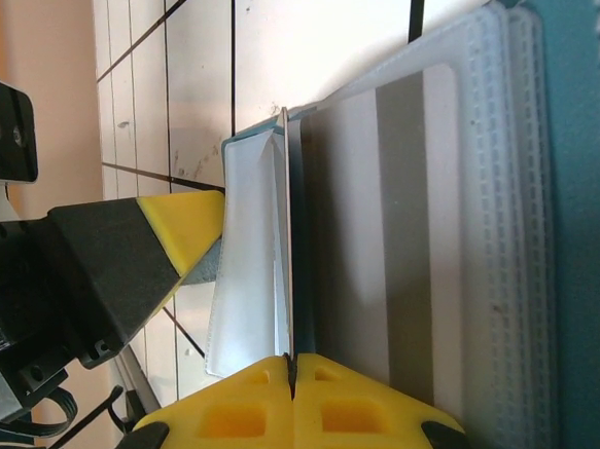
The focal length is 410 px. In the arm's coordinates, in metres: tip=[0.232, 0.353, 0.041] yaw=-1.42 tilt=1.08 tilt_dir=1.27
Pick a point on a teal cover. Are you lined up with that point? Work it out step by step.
Teal cover: at (573, 185)
Going straight down, the gripper lands at: (339, 367)
Gap right in the picture ≈ 0.049 m
Gap up in the picture ≈ 0.042 m
Picture right, in the arm's axes = (cos(yaw), sin(yaw)) = (cos(-1.42), sin(-1.42)) = (0.150, -0.989)
Picture up, in the arm's axes = (-sin(yaw), cos(yaw)) = (0.989, 0.150)
Move = gap right * picture right + gap up * picture up = 0.049 * (0.150, -0.989) + 0.042 * (0.989, 0.150) = (0.049, -0.042) m
New position = tip + move = (0.232, 0.353) + (0.049, -0.042) = (0.281, 0.311) m
Distance to move = sqrt(0.049^2 + (-0.042)^2) = 0.065 m
Lined up (within 0.02 m)? 0.065 >= 0.02, so no
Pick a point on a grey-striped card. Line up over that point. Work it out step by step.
Grey-striped card: at (398, 236)
Going straight down, the gripper lands at: (339, 367)
Gap right in the picture ≈ 0.021 m
Gap up in the picture ≈ 0.034 m
Picture right, in the arm's axes = (cos(yaw), sin(yaw)) = (cos(-1.42), sin(-1.42)) = (0.150, -0.989)
Picture up, in the arm's axes = (-sin(yaw), cos(yaw)) = (0.989, 0.150)
Move = gap right * picture right + gap up * picture up = 0.021 * (0.150, -0.989) + 0.034 * (0.989, 0.150) = (0.037, -0.016) m
New position = tip + move = (0.232, 0.353) + (0.037, -0.016) = (0.269, 0.337) m
Distance to move = sqrt(0.037^2 + (-0.016)^2) = 0.040 m
Lined up already (within 0.02 m)? 0.040 >= 0.02, so no
